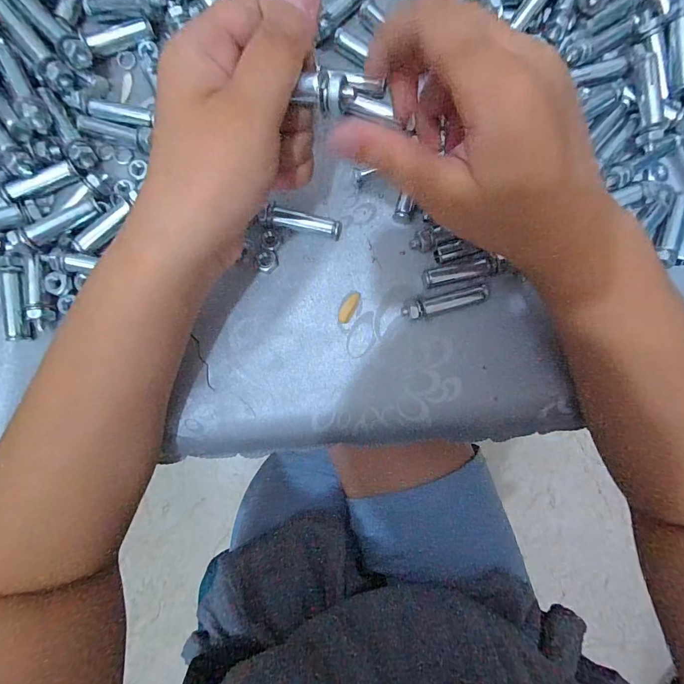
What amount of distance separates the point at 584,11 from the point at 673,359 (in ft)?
0.695

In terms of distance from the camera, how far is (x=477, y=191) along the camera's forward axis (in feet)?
0.513

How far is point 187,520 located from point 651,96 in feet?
3.770

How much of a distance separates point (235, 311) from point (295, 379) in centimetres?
5.8

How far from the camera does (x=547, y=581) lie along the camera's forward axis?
0.977 meters

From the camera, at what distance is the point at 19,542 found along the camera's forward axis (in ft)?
0.621

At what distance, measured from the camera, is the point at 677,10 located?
229 millimetres

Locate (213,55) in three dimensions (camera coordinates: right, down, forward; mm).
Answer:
(-50, -111, 152)

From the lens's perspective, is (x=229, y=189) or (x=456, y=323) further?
(x=456, y=323)

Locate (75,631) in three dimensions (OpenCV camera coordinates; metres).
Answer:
(-0.138, 0.150, 0.194)

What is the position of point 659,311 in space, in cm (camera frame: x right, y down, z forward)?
(15.6, -1.5, 18.4)

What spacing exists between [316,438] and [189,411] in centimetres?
8.1

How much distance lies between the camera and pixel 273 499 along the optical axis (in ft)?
1.453

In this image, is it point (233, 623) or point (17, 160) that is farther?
point (233, 623)

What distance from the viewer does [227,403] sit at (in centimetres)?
23.8

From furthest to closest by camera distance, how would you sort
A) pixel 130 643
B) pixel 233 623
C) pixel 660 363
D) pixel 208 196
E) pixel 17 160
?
1. pixel 130 643
2. pixel 233 623
3. pixel 17 160
4. pixel 660 363
5. pixel 208 196

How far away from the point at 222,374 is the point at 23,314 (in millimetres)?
121

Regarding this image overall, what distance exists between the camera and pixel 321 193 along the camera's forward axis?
245mm

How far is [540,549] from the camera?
3.242ft

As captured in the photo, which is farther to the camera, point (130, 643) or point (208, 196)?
point (130, 643)

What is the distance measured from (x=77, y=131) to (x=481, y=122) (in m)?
0.243

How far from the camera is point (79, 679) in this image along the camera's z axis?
190 millimetres

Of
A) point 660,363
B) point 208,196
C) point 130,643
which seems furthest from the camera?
point 130,643
